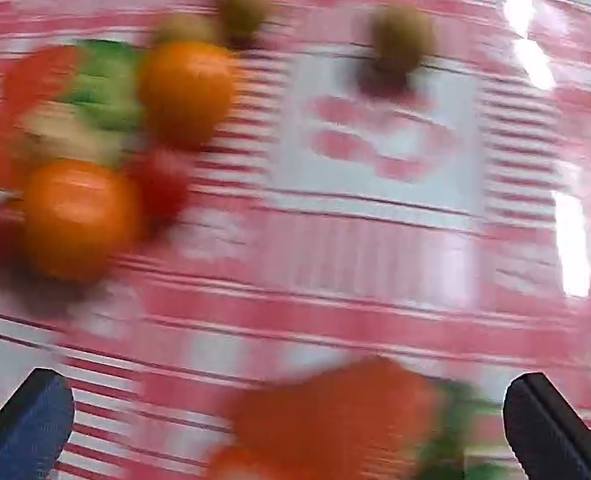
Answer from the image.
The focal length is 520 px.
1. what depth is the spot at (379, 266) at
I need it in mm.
147
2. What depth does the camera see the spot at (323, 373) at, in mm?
135
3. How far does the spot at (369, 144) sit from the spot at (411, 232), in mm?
33
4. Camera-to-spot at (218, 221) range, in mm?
157
